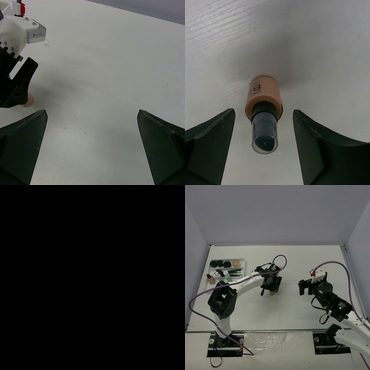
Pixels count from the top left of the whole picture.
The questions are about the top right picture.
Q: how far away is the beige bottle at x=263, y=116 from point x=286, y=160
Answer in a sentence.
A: My estimate is 16.3 cm.
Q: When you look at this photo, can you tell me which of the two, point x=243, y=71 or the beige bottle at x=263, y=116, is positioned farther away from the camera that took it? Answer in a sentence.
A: Point x=243, y=71 sits farther back.
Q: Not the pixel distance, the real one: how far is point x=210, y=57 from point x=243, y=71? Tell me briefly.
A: roughly 3.8 cm
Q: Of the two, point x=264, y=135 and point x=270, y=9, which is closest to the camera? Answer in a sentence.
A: Pretty sure it's point x=264, y=135.
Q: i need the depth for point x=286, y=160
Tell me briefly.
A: Estimated at 24.8 cm.
